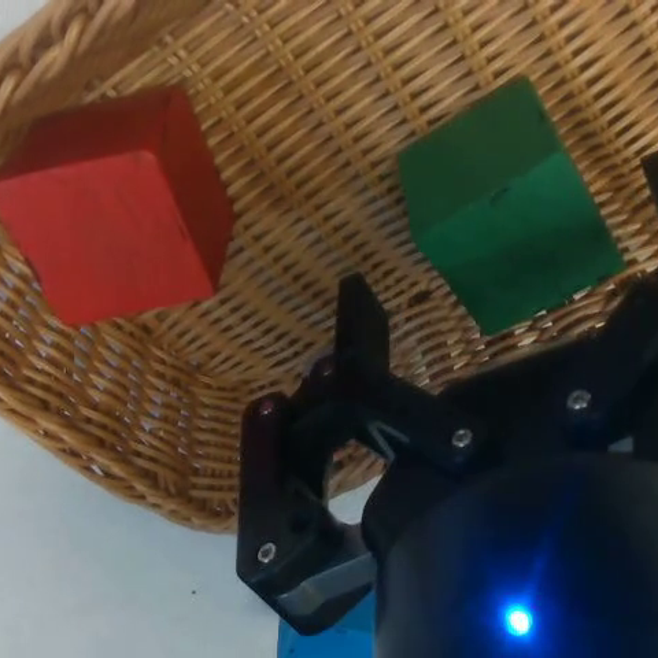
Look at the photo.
1. Please work out how wide the red block is.
Side to side, the width of the red block is about 6.7 cm.
2. Which sits in front relative to the camera, the red block or the wicker basket?
Looking at the red block and the wicker basket, what sits nearer the lens is the red block.
